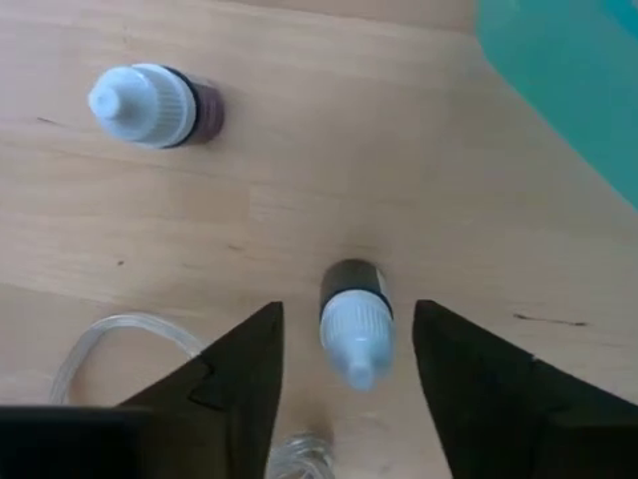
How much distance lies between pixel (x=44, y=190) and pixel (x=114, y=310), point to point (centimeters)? 4.3 cm
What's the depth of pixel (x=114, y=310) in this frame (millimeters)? 137 mm
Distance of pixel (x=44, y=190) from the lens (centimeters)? 12.7 cm
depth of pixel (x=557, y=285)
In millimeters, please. 131 mm
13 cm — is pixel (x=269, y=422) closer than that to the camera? yes
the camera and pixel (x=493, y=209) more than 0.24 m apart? no
